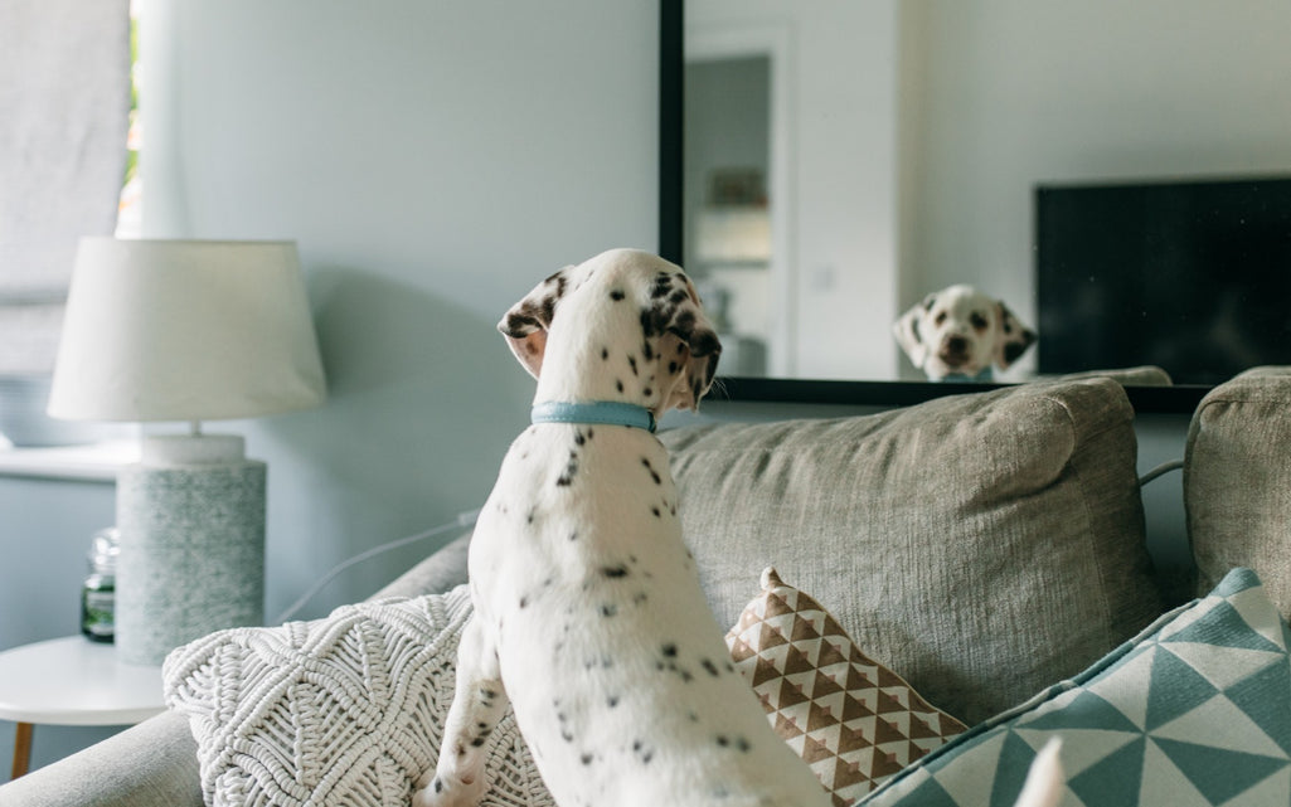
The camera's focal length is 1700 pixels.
Along the camera's viewing axis, the patterned ceramic lamp base is 6.1 ft out.
The distance from the camera to the white lampshade is 6.0 ft.
The distance between the lens and the sofa backrest cushion seen at (936, 534) is 4.8 ft.
Relative to the camera, the table lamp sits at a depth of 6.0 ft.
Measured from the camera, the white power cable seen at (374, 552) is 6.7 ft away.
